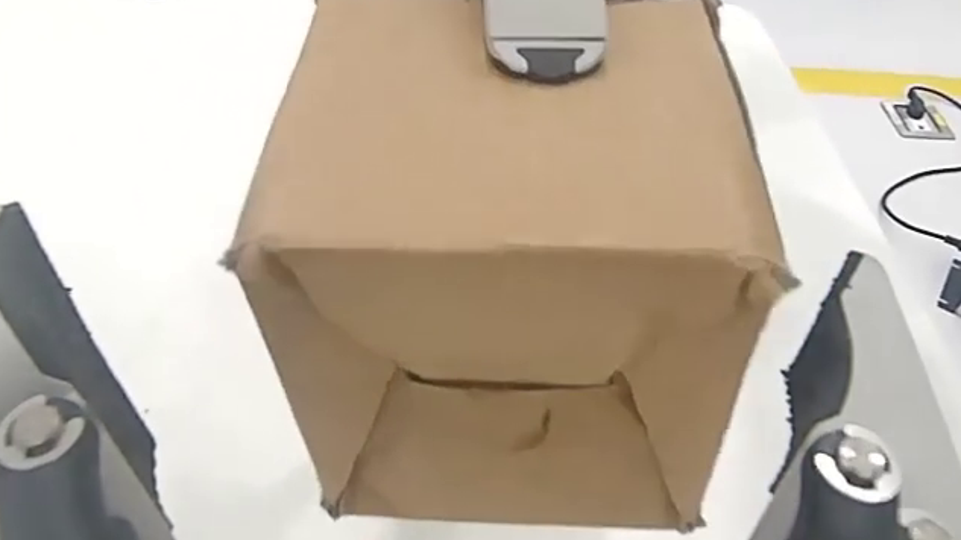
object width the cardboard at (509, 291) (centimetres): 7
camera depth of the cardboard at (509, 291) (centimetres): 10
